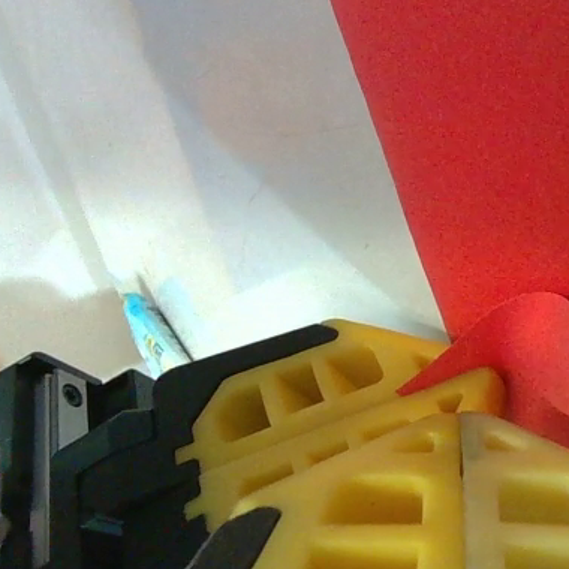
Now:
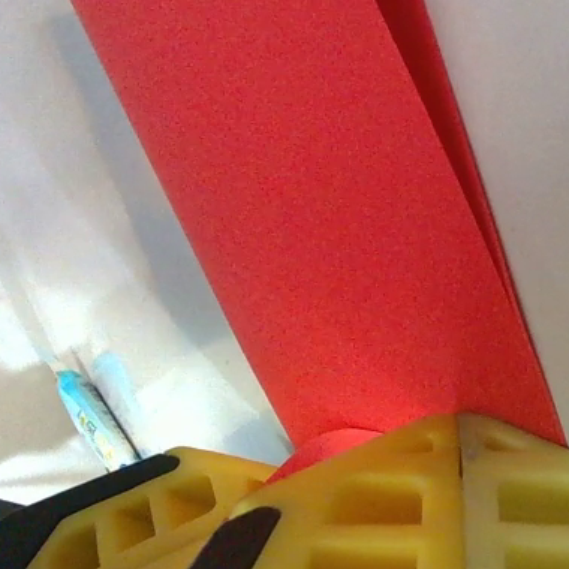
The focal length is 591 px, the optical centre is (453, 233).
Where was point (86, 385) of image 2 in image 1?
[152, 309]
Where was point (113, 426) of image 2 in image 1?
[178, 349]
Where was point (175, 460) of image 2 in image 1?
[334, 331]
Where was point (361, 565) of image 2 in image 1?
on the gripper
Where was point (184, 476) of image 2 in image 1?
[345, 347]
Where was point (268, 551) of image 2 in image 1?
on the gripper
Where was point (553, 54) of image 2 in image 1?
out of view
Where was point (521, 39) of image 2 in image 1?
out of view
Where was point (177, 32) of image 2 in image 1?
out of view
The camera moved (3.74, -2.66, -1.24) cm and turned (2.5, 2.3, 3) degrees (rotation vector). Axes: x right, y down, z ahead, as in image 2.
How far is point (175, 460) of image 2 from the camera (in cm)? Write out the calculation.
Same point in image 1: (334, 331)
Lens distortion: small
With the camera's turn undone = (334, 331) rotated by (-2.5, -2.3, -3) degrees = (314, 366)
Shift in x = 314 - 175 = 139 px
Pixels from centre = 314 - 453 = -139 px
Depth = (focal length * move right - pixels from centre * move ahead) / shift = (591 * 3.74 - (-139) * (-1.24)) / 139 = (2210.34 - 172.36) / 139 = 2037.98 / 139 = 14.7 cm
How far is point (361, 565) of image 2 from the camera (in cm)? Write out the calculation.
Same point in image 1: it moves with the camera, so can't triangulate
Depth ~ 6.0 cm
